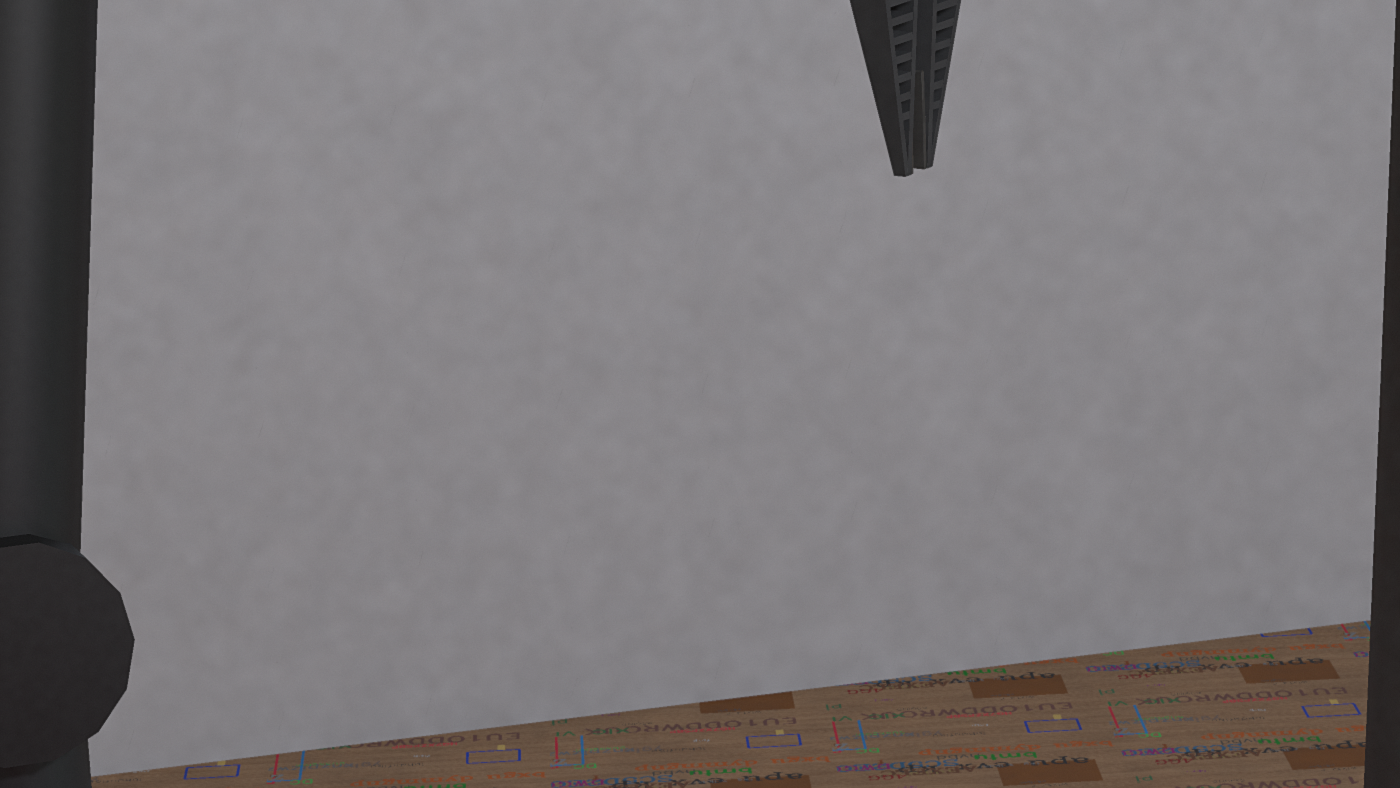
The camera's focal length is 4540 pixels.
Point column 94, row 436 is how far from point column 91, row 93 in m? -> Roughly 2.83 meters.
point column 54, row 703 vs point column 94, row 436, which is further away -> Point column 94, row 436 is the more distant one.
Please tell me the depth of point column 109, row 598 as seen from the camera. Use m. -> It's about 1.55 meters away.
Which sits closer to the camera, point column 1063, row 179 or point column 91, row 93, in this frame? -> Pretty sure it's point column 91, row 93.
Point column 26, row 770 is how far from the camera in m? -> It's roughly 1.57 meters from the lens.
